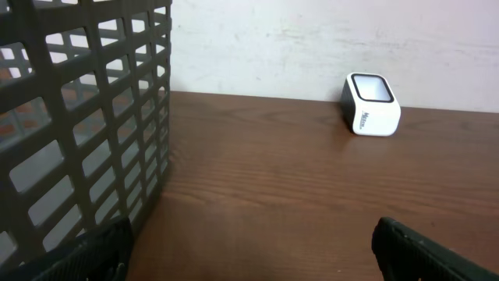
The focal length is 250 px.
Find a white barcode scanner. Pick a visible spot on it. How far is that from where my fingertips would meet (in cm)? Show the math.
Where the fingertips would meet: pixel (248, 230), depth ≈ 9.5 cm
White barcode scanner: pixel (369, 104), depth ≈ 47.0 cm
Forward = object depth - fingertip depth = 47.0 - 9.5 = 37.5 cm
Right of the fingertips ≈ 22.2 cm
Down from the fingertips ≈ -10.2 cm
Total distance = sqrt(forward^2 + right^2 + down^2) = sqrt(37.5^2 + 22.2^2 + (-10.2)^2) = 44.8 cm
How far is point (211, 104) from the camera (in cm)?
56.3
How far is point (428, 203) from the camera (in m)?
0.351
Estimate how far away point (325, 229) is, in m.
0.302
